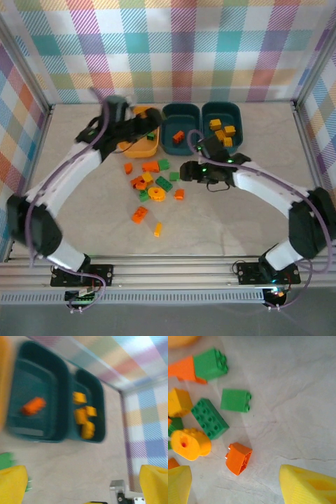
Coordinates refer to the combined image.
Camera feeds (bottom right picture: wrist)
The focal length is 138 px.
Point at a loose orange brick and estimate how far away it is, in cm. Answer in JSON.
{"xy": [238, 458], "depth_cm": 18.1}
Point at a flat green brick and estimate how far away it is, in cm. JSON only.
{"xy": [209, 418], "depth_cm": 21.0}
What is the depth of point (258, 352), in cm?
19.6
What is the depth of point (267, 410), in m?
0.193
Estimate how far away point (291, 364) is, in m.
0.178
